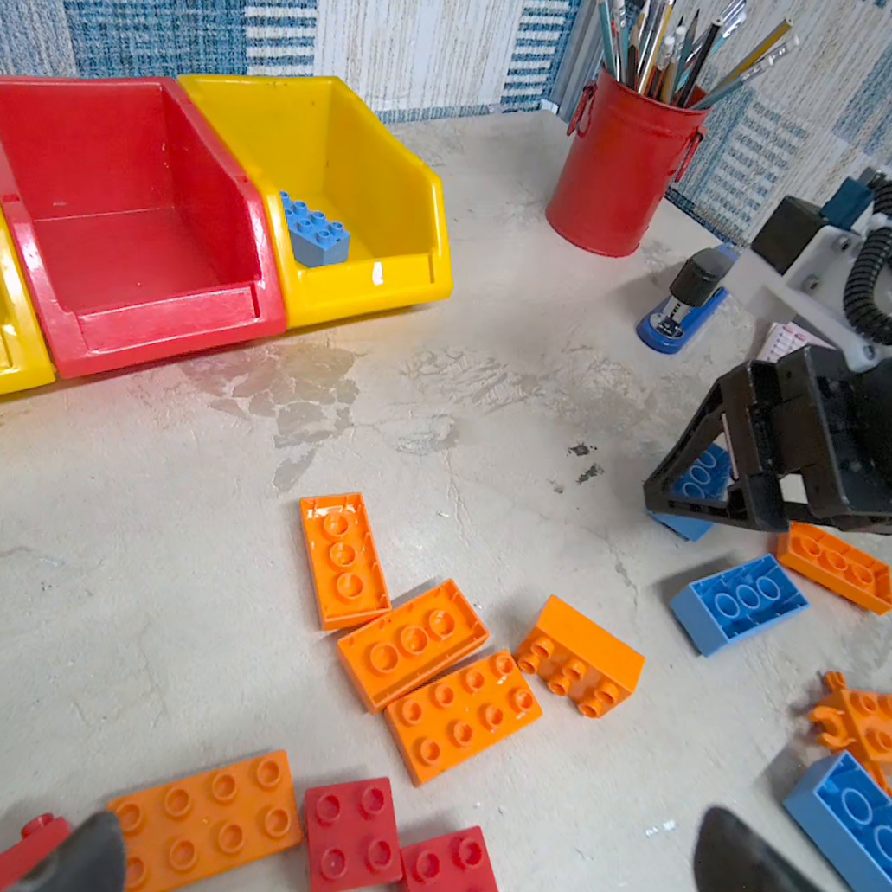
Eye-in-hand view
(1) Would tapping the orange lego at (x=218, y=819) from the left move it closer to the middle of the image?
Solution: yes
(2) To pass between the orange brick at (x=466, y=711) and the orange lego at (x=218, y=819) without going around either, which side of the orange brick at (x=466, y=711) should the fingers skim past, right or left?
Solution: left
